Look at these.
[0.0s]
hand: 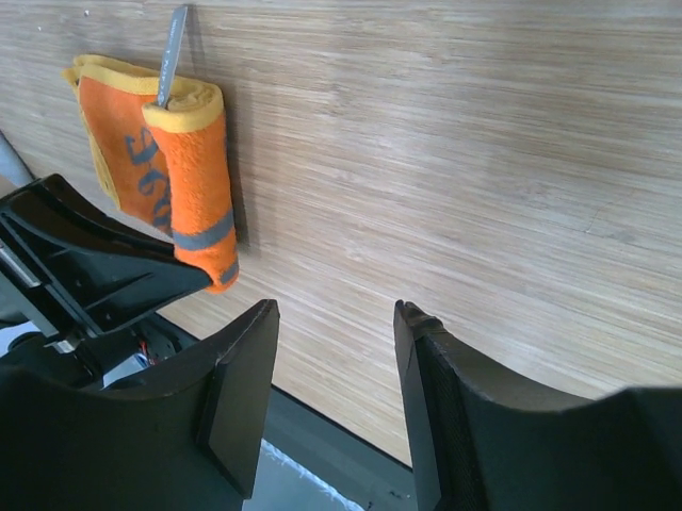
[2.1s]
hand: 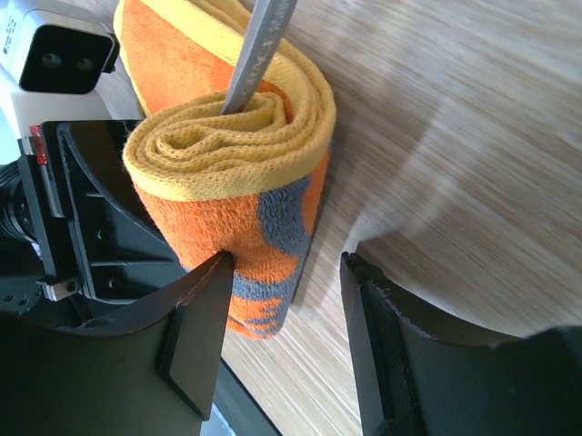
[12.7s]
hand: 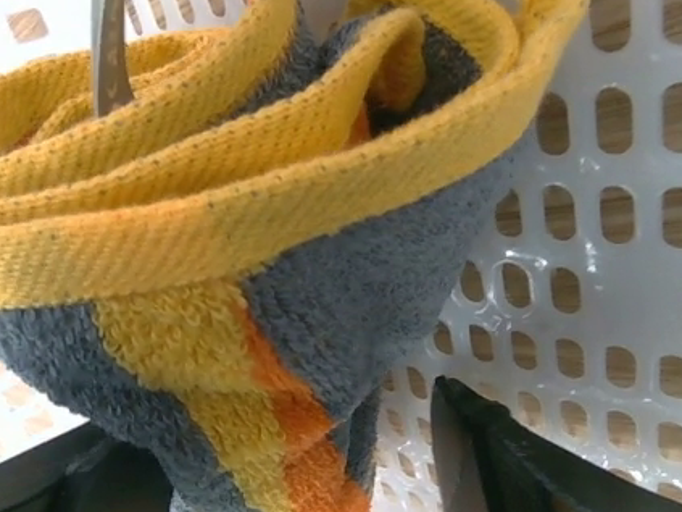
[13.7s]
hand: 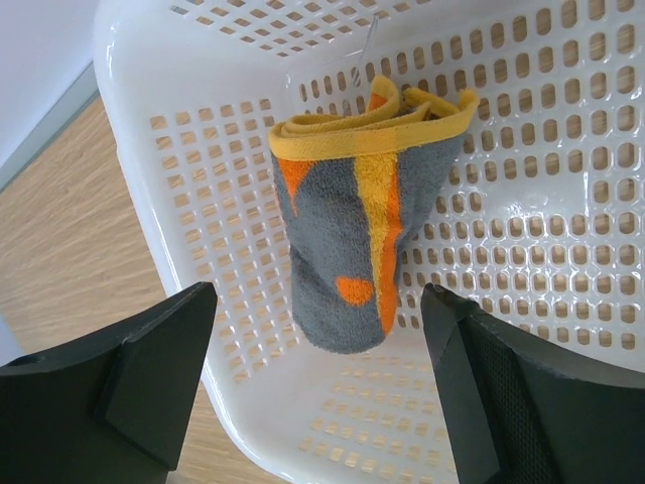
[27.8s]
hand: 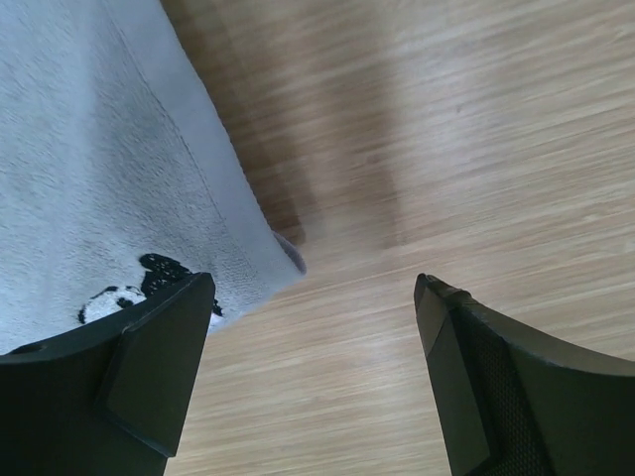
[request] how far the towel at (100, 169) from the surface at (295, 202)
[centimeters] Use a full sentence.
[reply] The surface at (295, 202) lies at a distance from the towel at (100, 169) of about 7.2 cm.
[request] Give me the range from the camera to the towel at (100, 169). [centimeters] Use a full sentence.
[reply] From the lens, the towel at (100, 169) is about 13.9 cm away.
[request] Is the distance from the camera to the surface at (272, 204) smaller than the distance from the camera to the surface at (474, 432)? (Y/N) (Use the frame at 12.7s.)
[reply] Y.
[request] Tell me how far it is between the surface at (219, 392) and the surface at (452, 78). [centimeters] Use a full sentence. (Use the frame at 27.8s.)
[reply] The surface at (452, 78) lies at a distance from the surface at (219, 392) of about 19.3 cm.
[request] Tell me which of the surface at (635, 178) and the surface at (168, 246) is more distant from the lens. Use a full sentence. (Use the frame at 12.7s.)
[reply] Of the surface at (635, 178) and the surface at (168, 246), the one with the larger depth is the surface at (635, 178).
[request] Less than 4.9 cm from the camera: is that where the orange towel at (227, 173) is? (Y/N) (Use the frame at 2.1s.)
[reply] N.
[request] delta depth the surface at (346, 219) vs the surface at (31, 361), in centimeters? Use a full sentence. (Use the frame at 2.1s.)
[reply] With the surface at (31, 361) set to zero depth, the surface at (346, 219) sits at 10.1 cm.
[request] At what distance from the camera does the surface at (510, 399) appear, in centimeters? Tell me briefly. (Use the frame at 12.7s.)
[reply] The surface at (510, 399) sits 14.5 cm from the camera.
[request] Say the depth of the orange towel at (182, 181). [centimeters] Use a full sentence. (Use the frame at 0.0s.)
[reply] The camera depth at the orange towel at (182, 181) is 24.4 cm.
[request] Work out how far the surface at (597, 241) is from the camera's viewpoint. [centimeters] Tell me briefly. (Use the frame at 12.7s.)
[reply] The surface at (597, 241) is at a depth of 11.5 cm.
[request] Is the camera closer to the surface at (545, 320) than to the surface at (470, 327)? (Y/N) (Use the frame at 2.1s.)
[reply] N.
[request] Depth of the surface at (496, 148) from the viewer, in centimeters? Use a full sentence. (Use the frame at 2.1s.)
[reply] The camera sees the surface at (496, 148) at a depth of 9.2 cm.
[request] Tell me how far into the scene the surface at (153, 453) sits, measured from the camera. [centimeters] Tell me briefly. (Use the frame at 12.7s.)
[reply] The surface at (153, 453) sits 9.7 cm from the camera.
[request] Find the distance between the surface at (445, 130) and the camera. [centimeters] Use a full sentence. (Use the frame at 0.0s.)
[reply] The distance between the camera and the surface at (445, 130) comes out to 18.3 cm.
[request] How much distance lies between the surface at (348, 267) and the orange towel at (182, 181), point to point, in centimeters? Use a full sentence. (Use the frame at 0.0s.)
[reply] The distance from the surface at (348, 267) to the orange towel at (182, 181) is 11.2 cm.
